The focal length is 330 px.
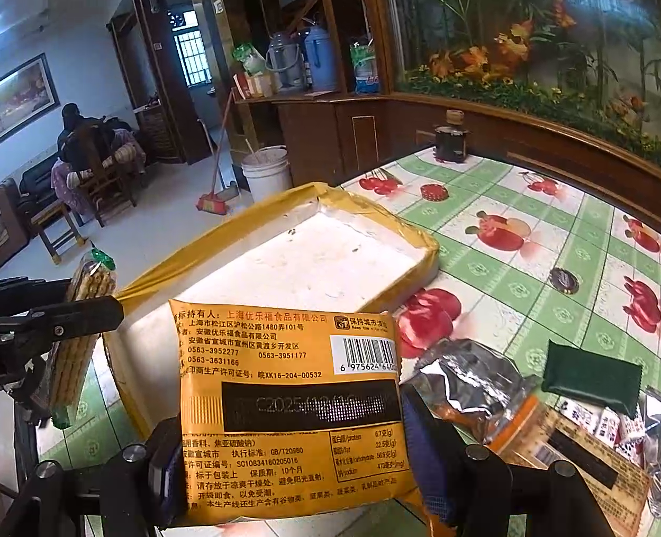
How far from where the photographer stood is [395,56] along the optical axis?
1.184 metres

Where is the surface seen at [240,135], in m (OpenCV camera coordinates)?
(-0.613, -0.952, 2.098)

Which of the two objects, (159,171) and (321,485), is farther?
(159,171)

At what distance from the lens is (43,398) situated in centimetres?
20.0

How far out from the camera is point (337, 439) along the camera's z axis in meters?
0.086

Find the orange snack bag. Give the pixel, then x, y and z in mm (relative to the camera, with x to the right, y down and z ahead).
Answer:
[290, 405], at (-11, 40, 88)

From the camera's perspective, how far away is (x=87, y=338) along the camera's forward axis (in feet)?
0.445

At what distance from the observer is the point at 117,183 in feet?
8.680

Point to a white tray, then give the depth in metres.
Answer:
(295, 267), 0.335 metres

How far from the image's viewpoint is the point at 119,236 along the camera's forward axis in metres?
2.232

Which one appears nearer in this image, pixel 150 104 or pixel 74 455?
pixel 74 455

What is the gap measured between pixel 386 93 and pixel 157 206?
216.9cm

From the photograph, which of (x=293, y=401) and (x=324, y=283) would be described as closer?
(x=293, y=401)

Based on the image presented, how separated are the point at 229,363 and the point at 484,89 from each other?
4.321ft

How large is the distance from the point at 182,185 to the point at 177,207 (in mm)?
543

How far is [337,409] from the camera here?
0.299ft

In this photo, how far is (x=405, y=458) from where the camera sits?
8.9 centimetres

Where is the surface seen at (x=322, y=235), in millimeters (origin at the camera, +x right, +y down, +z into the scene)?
(-9, -38, 374)

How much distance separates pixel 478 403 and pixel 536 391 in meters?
0.062
